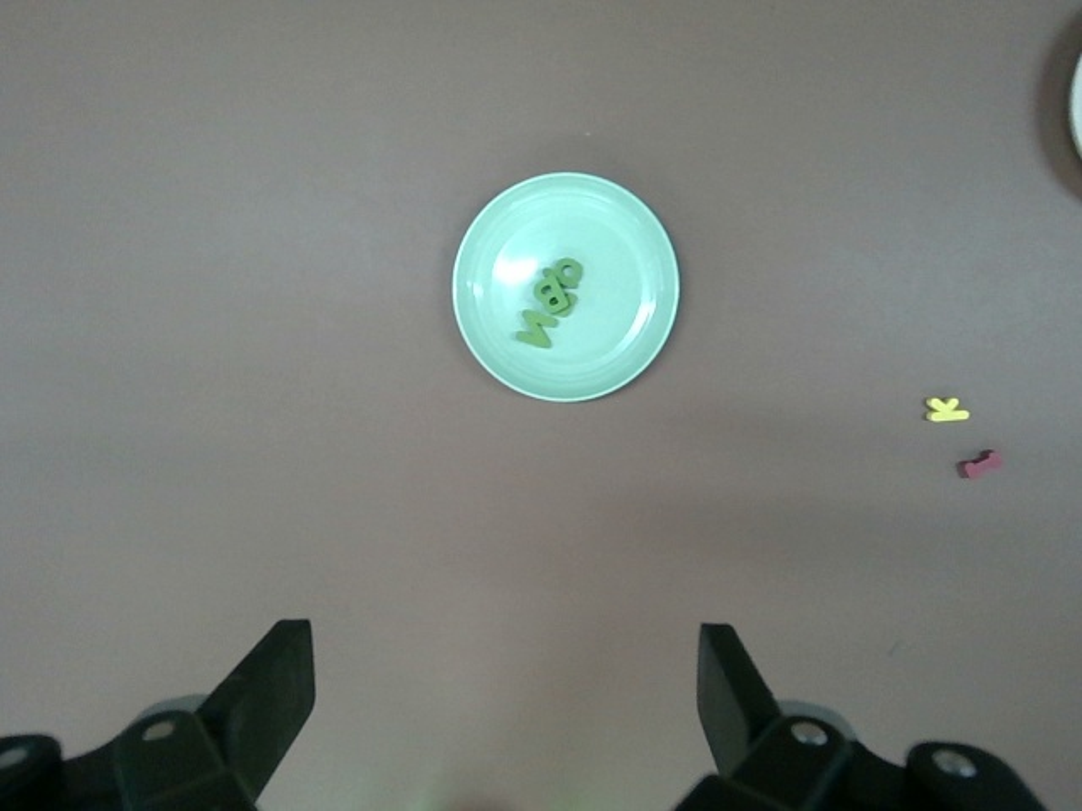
Operator: Quick one: is the green plate under 400 millimetres wide?
Robot: yes
Operator: Say the depth of the green plate. Use a full sentence.
Robot: The range from the camera to the green plate is 583 millimetres.
Operator: Tell me how far into the scene the green letters sits, measured from the camera. Use a full sentence.
Robot: The range from the camera to the green letters is 591 millimetres.
